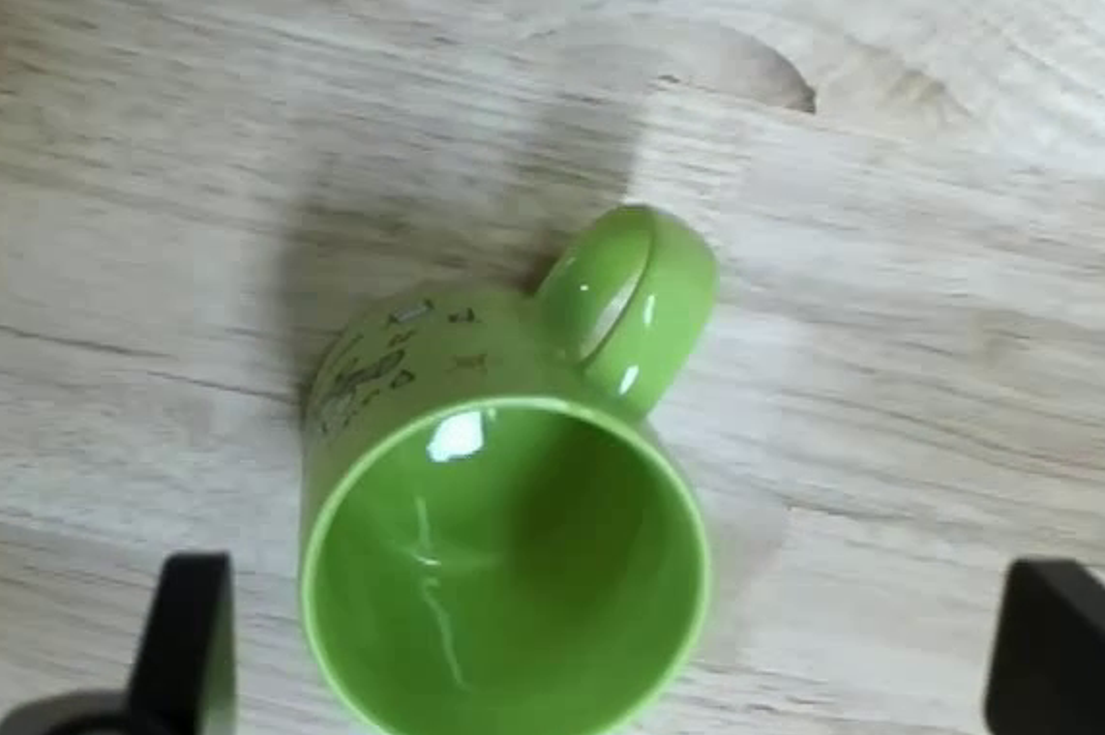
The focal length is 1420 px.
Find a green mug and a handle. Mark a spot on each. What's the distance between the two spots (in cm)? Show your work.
Green mug: pixel (507, 540), depth ≈ 38.3 cm
Handle: pixel (627, 293), depth ≈ 29.4 cm
Offset in the image plane ≈ 6.0 cm
Depth offset = 38.3 − 29.4 = 8.9 cm
Straight-line distance = √(offset in the image plane² + depth offset²) = √(6.0² + 8.9²) = 10.7 cm
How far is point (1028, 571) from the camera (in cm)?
15.5
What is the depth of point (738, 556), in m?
0.40
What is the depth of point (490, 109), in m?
0.35
